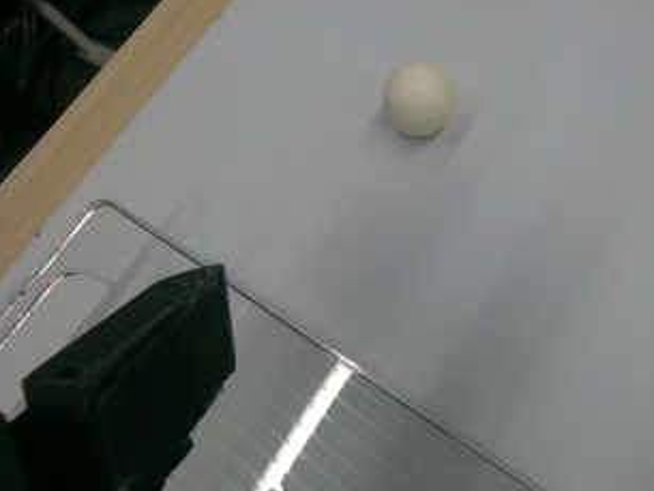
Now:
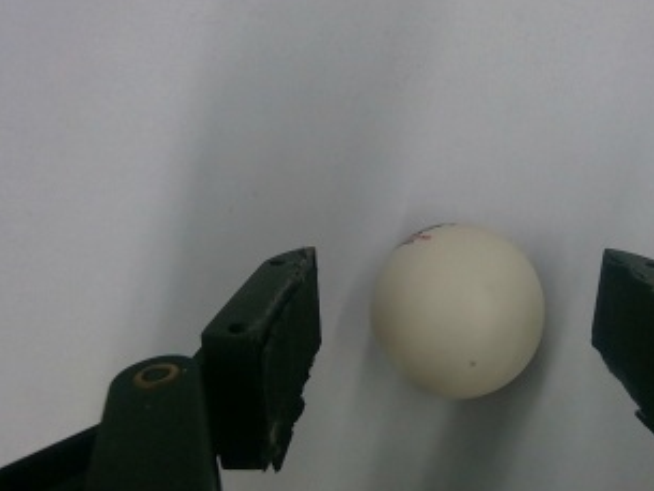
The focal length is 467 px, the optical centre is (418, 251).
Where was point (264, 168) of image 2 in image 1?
[357, 63]
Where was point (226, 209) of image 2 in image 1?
[335, 76]
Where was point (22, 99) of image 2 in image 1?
[261, 25]
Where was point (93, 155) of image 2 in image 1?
[284, 49]
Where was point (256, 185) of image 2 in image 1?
[351, 69]
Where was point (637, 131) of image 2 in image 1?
[522, 70]
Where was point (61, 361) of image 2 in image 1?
[234, 127]
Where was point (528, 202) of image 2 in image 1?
[468, 91]
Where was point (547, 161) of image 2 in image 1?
[481, 76]
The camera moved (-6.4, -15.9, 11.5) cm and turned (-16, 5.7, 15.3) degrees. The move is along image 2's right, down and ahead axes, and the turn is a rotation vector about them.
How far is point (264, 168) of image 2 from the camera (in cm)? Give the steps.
Same point in image 1: (357, 63)
Lens distortion: small
With the camera's turn undone = (357, 63) rotated by (16, -5.7, -15.3) degrees = (217, -83)
Shift in y = -83 - 168 = -251 px
Pixels from centre = -83 - 251 = -334 px
Depth = (focal length * move down - pixels from centre * move ahead) / shift = (467 * (-15.9) - (-334) * 11.5) / (-251) = (-7425.3 - (-3841)) / (-251) = -3584.3 / (-251) = 14.3 cm
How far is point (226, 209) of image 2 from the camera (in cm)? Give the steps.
Same point in image 1: (335, 76)
Lens distortion: small
With the camera's turn undone = (335, 76) rotated by (16, -5.7, -15.3) degrees = (197, -59)
Shift in y = -59 - 209 = -268 px
Pixels from centre = -59 - 251 = -310 px
Depth = (focal length * move down - pixels from centre * move ahead) / shift = (467 * (-15.9) - (-310) * 11.5) / (-268) = (-7425.3 - (-3565)) / (-268) = -3860.3 / (-268) = 14.4 cm
